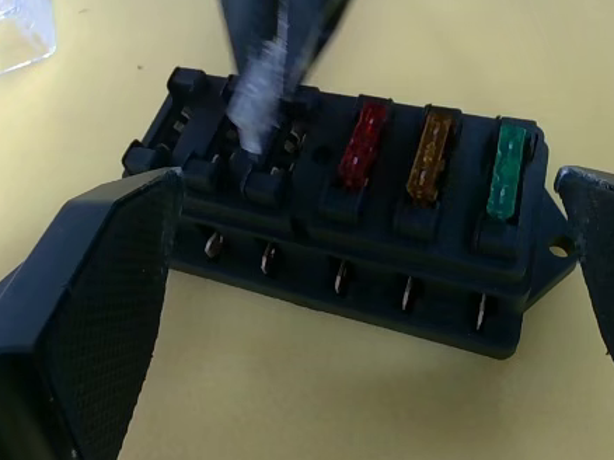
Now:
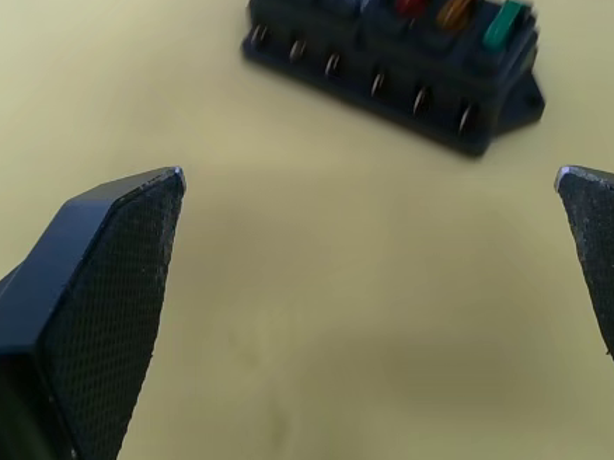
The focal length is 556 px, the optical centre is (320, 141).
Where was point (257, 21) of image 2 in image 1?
hidden
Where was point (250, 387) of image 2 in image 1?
out of view
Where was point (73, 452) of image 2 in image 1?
on the gripper
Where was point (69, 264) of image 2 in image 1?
on the gripper
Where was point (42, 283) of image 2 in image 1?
on the gripper
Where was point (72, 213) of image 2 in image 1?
on the gripper
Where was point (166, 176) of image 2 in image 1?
on the gripper
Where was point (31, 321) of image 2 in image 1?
on the gripper
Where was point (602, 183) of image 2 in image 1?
on the gripper
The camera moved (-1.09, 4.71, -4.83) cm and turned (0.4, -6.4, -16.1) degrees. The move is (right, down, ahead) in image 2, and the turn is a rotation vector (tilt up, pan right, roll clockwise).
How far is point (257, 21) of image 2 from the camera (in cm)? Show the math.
Match in image 1: hidden, so can't triangulate
Depth by eye: about 20.4 cm
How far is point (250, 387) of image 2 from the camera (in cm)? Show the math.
Match in image 1: out of view, so can't triangulate
Depth by eye: about 12.3 cm
